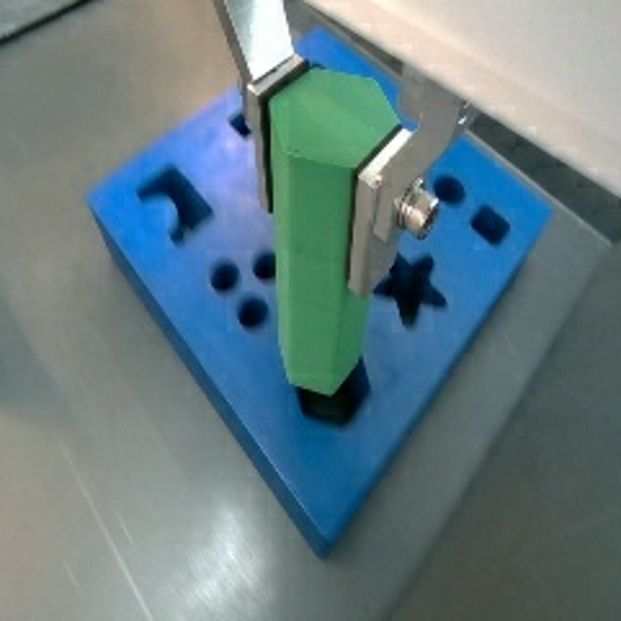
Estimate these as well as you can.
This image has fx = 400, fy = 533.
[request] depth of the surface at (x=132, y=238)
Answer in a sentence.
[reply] It's 250 mm away.
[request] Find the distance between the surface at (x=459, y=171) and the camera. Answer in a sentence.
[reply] I'd estimate 288 mm.
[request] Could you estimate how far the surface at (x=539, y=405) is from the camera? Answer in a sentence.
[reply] It's roughly 257 mm from the lens.
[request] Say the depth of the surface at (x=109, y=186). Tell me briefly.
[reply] 267 mm, roughly.
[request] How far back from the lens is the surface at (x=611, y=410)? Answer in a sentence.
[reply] That's 224 mm.
